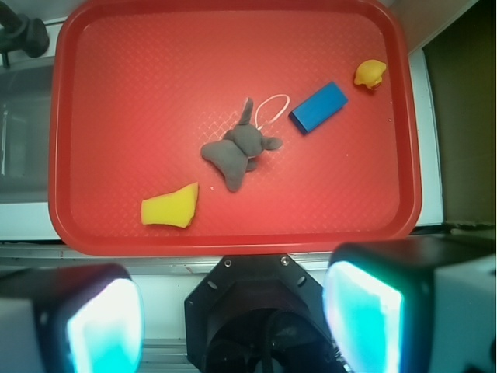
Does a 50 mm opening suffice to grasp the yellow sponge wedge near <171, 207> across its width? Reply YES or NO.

YES

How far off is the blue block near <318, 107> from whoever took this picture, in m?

0.274 m

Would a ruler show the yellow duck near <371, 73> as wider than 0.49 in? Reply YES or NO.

YES

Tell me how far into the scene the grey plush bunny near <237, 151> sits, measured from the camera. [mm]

252 mm

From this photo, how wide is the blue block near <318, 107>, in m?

0.029 m

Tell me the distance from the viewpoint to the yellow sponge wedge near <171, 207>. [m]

0.257 m

